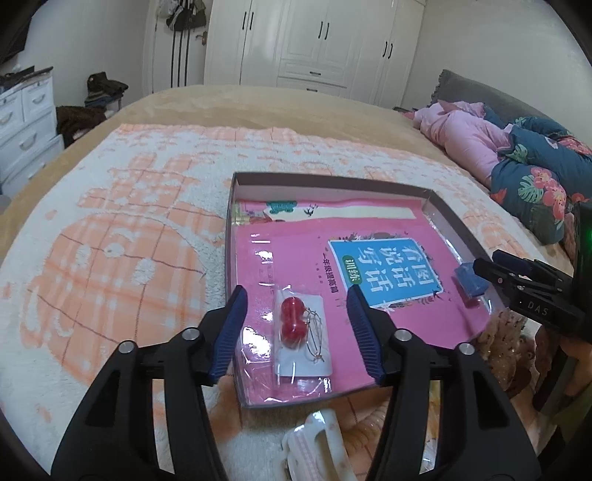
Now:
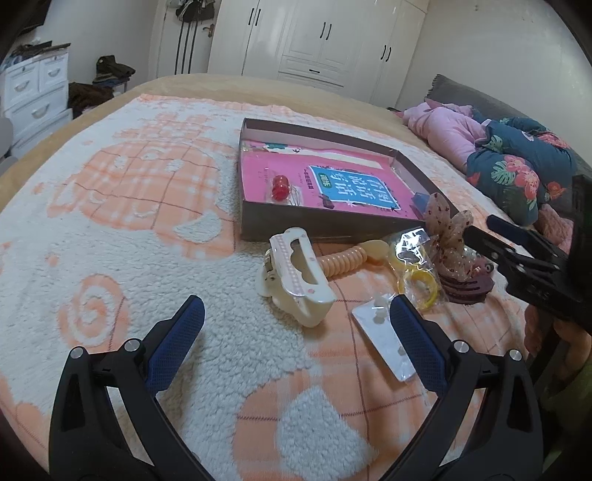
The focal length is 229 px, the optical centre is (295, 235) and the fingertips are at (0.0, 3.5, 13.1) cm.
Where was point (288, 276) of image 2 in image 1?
out of view
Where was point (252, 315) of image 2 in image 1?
out of view
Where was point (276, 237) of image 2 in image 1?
[295, 435]
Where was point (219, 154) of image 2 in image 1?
[203, 239]
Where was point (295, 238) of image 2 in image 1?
[319, 430]
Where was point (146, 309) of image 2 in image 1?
out of view
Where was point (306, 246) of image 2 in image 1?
[335, 442]
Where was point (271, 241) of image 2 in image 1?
[288, 443]
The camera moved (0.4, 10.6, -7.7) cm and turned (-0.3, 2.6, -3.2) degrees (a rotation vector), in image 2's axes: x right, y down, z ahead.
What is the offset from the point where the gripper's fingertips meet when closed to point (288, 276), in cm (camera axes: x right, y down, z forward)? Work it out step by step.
Same point in image 1: out of view, so can't triangulate
Estimated depth ≈ 13.6 cm
Right of the camera = (x − centre x) × depth ÷ focal length = (288 − 295) × 13.6 ÷ 229 = -0.4 cm
Down from the camera = (y − centre y) × depth ÷ focal length = (276 − 235) × 13.6 ÷ 229 = 2.4 cm
Offset = (right, down, depth) − fingertips = (-0.4, 2.4, 13.6) − (0.0, 3.5, 13.1) = (-0.4, -1.1, 0.5) cm
Would the fingertips close on that exact spot? maybe
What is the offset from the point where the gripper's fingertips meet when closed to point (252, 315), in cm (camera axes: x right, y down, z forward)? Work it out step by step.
Same point in image 1: out of view, so can't triangulate
Estimated depth ≈ 13.5 cm
Right of the camera ≈ -2.7 cm
Down from the camera ≈ 5.0 cm
Offset = (right, down, depth) − fingertips = (-2.7, 5.0, 13.5) − (0.0, 3.5, 13.1) = (-2.7, 1.5, 0.4) cm
Would the fingertips close on that exact spot? maybe
